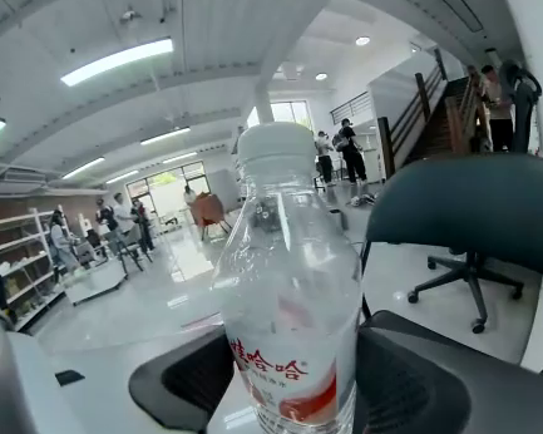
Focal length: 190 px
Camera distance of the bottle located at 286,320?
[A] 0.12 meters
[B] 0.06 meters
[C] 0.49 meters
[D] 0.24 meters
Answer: [B]
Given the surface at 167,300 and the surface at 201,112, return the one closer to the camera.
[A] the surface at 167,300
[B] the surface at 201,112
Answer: [A]
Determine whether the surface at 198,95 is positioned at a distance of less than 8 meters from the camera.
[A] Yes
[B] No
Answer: [A]
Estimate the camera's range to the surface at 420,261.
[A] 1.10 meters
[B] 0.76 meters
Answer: [A]
